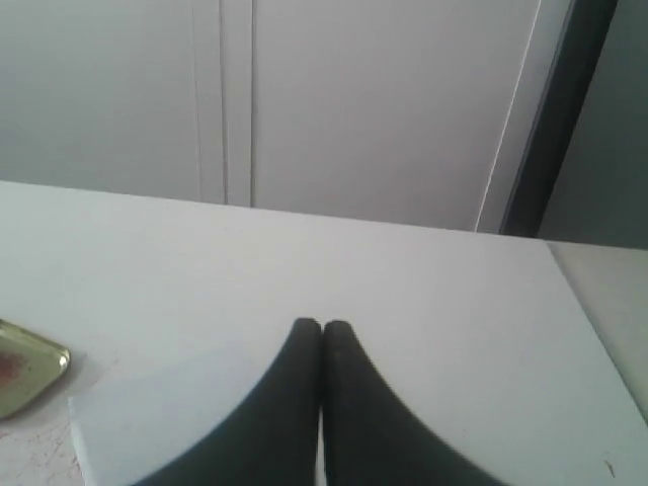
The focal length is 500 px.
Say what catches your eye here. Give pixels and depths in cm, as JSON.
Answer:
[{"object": "lid", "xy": [25, 371], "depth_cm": 44.5}, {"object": "white paper", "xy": [152, 424], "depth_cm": 40.7}]

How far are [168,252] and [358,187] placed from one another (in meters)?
0.556

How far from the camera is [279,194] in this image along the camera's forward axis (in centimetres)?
112.4

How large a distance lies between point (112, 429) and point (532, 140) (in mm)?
876

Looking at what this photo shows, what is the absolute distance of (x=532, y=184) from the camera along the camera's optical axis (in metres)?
1.011

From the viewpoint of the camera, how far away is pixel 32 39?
1015 mm

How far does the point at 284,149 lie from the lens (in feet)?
3.495

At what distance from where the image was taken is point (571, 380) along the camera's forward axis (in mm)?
472

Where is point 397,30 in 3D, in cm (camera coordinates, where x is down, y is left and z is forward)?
(-35.2, -13.8, 92.5)

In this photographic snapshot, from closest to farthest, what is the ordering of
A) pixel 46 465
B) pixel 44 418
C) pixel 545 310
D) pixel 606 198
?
pixel 46 465
pixel 44 418
pixel 545 310
pixel 606 198

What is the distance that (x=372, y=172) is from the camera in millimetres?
1068

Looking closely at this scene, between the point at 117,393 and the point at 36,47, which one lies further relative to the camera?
the point at 36,47

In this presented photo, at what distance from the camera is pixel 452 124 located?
99.6 centimetres

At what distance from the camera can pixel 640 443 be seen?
1.363 ft

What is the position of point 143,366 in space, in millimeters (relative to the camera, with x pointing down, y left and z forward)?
(132, 164, 461)

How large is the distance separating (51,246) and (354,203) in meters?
0.644

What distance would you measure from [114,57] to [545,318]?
91.4cm

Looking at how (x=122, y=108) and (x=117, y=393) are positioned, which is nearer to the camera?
(x=117, y=393)
